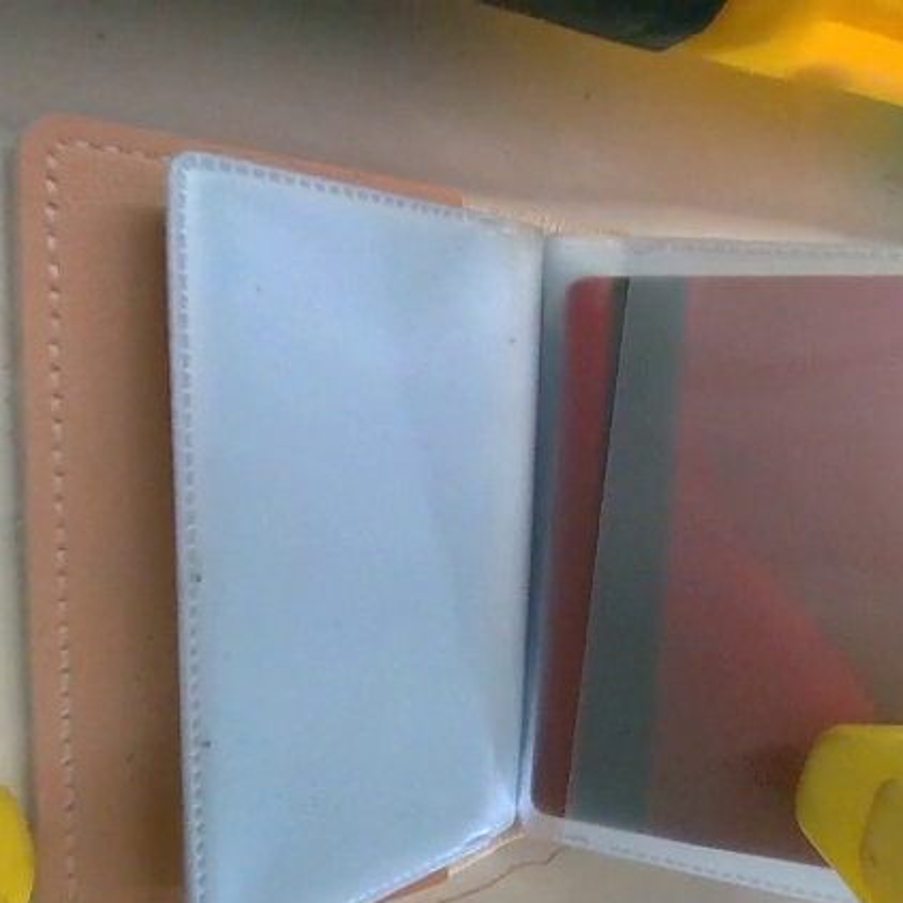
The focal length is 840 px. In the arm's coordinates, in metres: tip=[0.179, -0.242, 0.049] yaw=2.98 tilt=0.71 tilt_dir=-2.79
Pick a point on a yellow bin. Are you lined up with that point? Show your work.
Yellow bin: pixel (899, 52)
Where the gripper would land if it went straight down: (339, 759)
Gap right in the picture: about 0.084 m
Gap up in the picture: about 0.099 m
Picture right, in the arm's axes = (cos(yaw), sin(yaw)) = (cos(2.98), sin(2.98)) = (-0.987, 0.161)
Picture up, in the arm's axes = (-sin(yaw), cos(yaw)) = (-0.161, -0.987)
Move = gap right * picture right + gap up * picture up = 0.084 * (-0.987, 0.161) + 0.099 * (-0.161, -0.987) = (-0.099, -0.084) m
New position = tip + move = (0.179, -0.242) + (-0.099, -0.084) = (0.080, -0.326) m
Length of the move = sqrt((-0.099)^2 + (-0.084)^2) = 0.130 m
Lined up (within 0.02 m)? 0.130 >= 0.02, so no
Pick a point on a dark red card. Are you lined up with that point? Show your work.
Dark red card: pixel (750, 538)
Where the gripper would land if it went straight down: (339, 759)
Gap right in the picture: about 0.049 m
Gap up in the picture: about 0.028 m
Picture right, in the arm's axes = (cos(yaw), sin(yaw)) = (cos(2.98), sin(2.98)) = (-0.987, 0.161)
Picture up, in the arm's axes = (-sin(yaw), cos(yaw)) = (-0.161, -0.987)
Move = gap right * picture right + gap up * picture up = 0.049 * (-0.987, 0.161) + 0.028 * (-0.161, -0.987) = (-0.053, -0.020) m
New position = tip + move = (0.179, -0.242) + (-0.053, -0.020) = (0.126, -0.262) m
Length of the move = sqrt((-0.053)^2 + (-0.020)^2) = 0.057 m
Lined up (within 0.02 m)? 0.057 >= 0.02, so no
